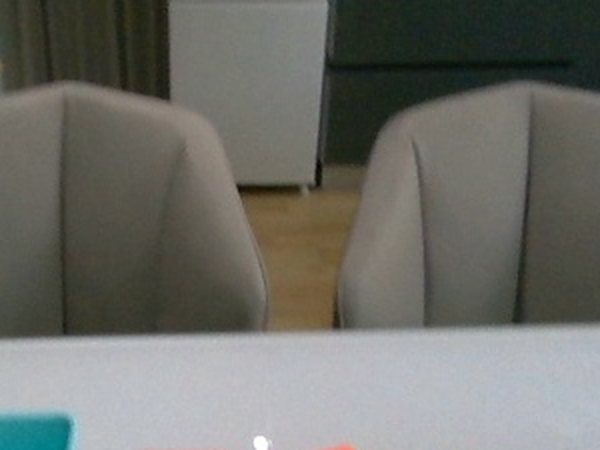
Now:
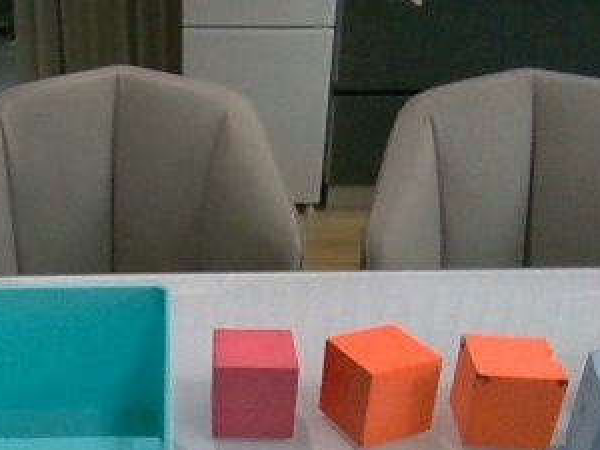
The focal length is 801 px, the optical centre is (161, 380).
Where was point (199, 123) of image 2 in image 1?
[155, 152]
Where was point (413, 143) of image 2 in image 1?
[393, 173]
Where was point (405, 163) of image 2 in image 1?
[385, 196]
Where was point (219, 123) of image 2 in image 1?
[176, 153]
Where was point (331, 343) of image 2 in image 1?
out of view
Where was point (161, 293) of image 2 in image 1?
[65, 424]
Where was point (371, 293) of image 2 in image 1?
[338, 365]
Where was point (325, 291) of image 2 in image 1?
[286, 362]
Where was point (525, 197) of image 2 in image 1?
[519, 229]
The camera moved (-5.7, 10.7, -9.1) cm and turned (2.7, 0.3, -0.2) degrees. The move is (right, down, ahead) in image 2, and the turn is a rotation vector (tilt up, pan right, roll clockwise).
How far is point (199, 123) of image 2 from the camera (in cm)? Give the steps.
Match in image 1: (155, 152)
Lens distortion: small
Corrected for the turn = (155, 152) rotated by (-2.7, -0.3, 0.2) degrees = (152, 192)
Disparity in y = 192 − 123 = 69 px
Pixels from centre = 192 − 380 = -188 px
Depth = (focal length × move down − pixels from centre × move ahead) / disparity = (801 × 10.7 − (-188) × (-9.1)) / 69 = (8570.7 − 1710.8) / 69 = 6859.9 / 69 = 99.4 cm
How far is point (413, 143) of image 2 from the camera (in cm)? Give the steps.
Match in image 1: (393, 173)
Lens distortion: small
Corrected for the turn = (393, 173) rotated by (-2.7, -0.3, 0.2) degrees = (387, 214)
Disparity in y = 214 − 143 = 71 px
Pixels from centre = 214 − 380 = -166 px
Depth = (focal length × move down − pixels from centre × move ahead) / disparity = (801 × 10.7 − (-166) × (-9.1)) / 71 = (8570.7 − 1510.6) / 71 = 7060.1 / 71 = 99.4 cm
